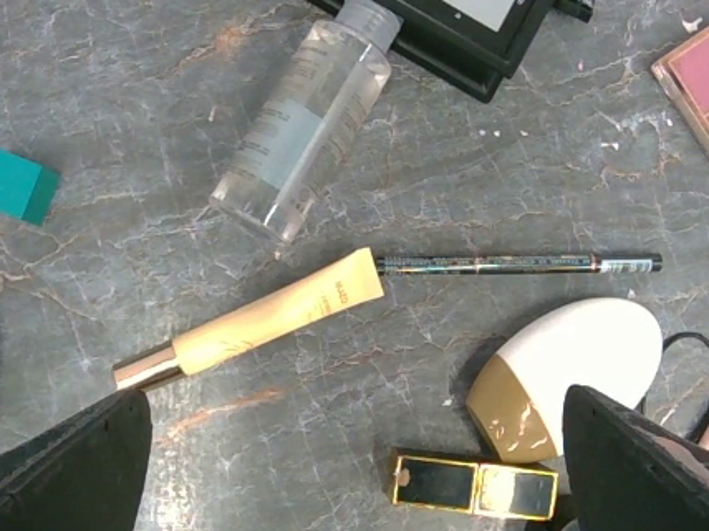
[request] ok so point (275, 177) and point (426, 194), which one is further away from the camera in this shot
Options: point (275, 177) | point (426, 194)
[reply] point (426, 194)
[request] Find the distance between point (131, 366) and point (275, 177).
Options: 0.11 meters | 0.07 meters
[reply] 0.11 meters
[request] How far is point (131, 366) from me, looking through this camera?
Options: 0.31 meters | 0.65 meters
[reply] 0.31 meters
[request] Let me know the depth of point (522, 42).
Options: 0.16 meters | 0.32 meters | 0.04 meters | 0.08 meters
[reply] 0.32 meters
[request] Compute the norm of the vector from point (81, 358) to point (426, 194).
Options: 0.37 meters | 0.08 meters | 0.18 meters | 0.79 meters
[reply] 0.18 meters
